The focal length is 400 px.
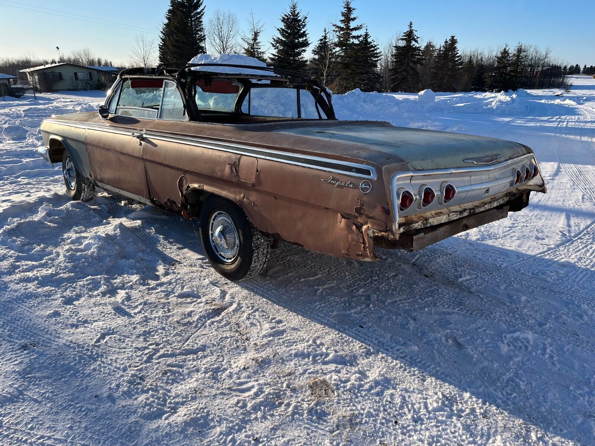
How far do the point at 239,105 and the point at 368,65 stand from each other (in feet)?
107

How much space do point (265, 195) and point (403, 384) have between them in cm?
157

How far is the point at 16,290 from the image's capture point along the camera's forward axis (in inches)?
130

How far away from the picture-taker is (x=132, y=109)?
15.2 ft

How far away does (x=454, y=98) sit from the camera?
2692 centimetres

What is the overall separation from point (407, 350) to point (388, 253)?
1.60m

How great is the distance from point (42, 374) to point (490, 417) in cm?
261

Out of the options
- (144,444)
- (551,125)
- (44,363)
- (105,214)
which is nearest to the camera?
(144,444)

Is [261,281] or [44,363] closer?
[44,363]

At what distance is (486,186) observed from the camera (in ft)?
10.0

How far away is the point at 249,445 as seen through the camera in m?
2.01

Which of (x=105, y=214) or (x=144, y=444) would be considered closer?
(x=144, y=444)

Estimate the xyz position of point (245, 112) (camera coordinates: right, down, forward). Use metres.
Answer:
(-0.66, -1.40, 5.13)

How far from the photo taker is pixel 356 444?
2029 millimetres

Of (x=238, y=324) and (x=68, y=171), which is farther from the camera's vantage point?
(x=68, y=171)

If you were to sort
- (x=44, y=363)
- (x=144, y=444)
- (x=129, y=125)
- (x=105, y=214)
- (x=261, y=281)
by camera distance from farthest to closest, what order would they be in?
(x=105, y=214), (x=129, y=125), (x=261, y=281), (x=44, y=363), (x=144, y=444)

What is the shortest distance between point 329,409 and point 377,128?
2693mm

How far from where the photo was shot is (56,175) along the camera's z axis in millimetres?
7262

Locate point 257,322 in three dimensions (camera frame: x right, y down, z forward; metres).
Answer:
(-0.30, 0.75, 3.03)

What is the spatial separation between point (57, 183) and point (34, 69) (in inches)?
1970

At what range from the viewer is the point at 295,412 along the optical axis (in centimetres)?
222

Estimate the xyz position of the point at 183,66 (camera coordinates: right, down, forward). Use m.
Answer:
(-1.13, -1.56, 4.02)

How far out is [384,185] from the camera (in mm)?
2354
